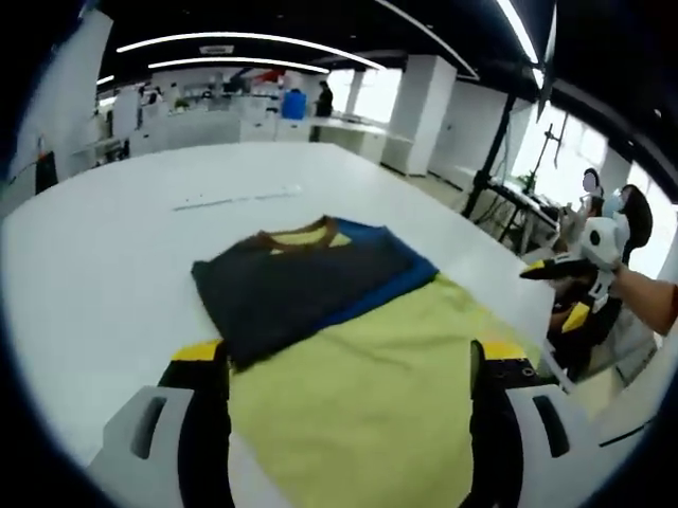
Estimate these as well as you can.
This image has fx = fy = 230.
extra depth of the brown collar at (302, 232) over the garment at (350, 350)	152 mm
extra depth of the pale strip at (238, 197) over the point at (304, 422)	285 mm
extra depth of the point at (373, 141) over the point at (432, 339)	2597 mm
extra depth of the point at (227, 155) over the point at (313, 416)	513 mm
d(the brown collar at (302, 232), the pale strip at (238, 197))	187 mm
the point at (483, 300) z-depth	329 mm
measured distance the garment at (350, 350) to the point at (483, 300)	258 mm
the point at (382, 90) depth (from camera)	4423 mm
